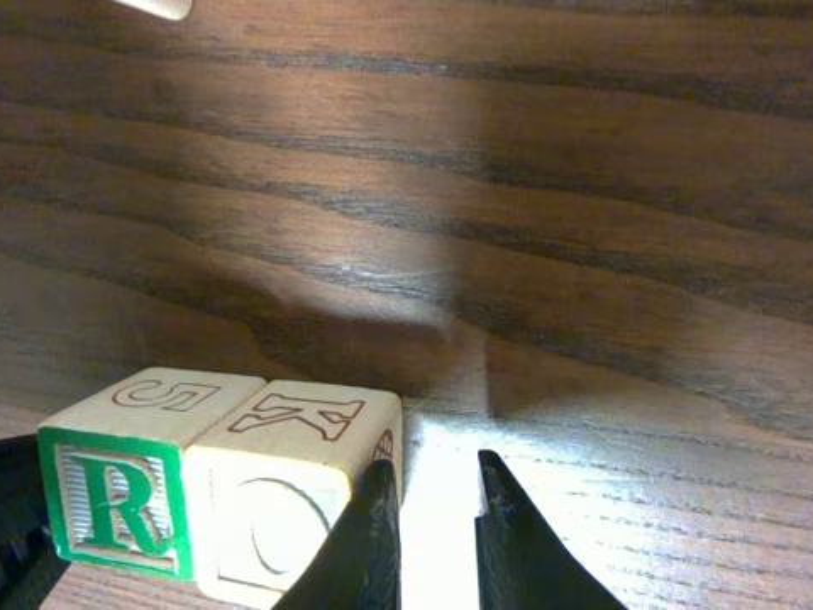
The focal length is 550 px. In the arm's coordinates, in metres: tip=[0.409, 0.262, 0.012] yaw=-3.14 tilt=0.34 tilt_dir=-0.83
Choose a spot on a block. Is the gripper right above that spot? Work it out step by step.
Block: at (116, 439)
Going straight down, the gripper lands at: (438, 457)
Error right in the picture ≈ -0.049 m
Error up in the picture ≈ 0.012 m
Picture right, in the arm's axes = (cos(yaw), sin(yaw)) = (cos(-3.14), sin(-3.14)) = (-1.000, -0.002)
Picture up, in the arm's axes = (-sin(yaw), cos(yaw)) = (0.002, -1.000)
Move = error right · picture right + error up · picture up = -0.049 · (-1.000, -0.002) + 0.012 · (0.002, -1.000) = (0.049, -0.012) m
Target = tip + move = (0.409, 0.262) + (0.049, -0.012) = (0.458, 0.250) m
Distance to move = √(0.049² + (-0.012)²) = 0.050 m
Lined up (within 0.02 m)? 0.050 ≥ 0.02, so no
